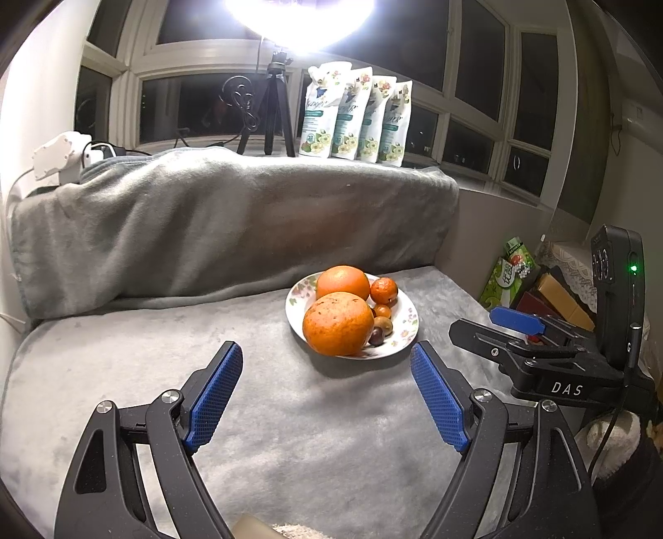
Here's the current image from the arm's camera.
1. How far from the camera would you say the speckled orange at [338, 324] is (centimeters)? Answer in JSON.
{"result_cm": 22.9}
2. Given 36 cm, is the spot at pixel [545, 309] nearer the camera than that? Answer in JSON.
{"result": false}
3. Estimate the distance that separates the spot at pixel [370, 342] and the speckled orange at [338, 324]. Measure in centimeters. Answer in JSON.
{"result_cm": 9.3}
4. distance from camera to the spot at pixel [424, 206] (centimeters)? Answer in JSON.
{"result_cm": 44.0}
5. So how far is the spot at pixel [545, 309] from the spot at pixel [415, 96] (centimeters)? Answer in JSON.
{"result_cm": 116.7}
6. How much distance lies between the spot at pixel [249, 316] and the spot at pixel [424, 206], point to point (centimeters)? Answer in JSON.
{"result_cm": 35.8}
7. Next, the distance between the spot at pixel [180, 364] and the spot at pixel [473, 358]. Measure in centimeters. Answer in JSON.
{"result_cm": 37.5}
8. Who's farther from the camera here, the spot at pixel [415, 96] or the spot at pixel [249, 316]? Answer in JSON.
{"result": "spot at pixel [415, 96]"}
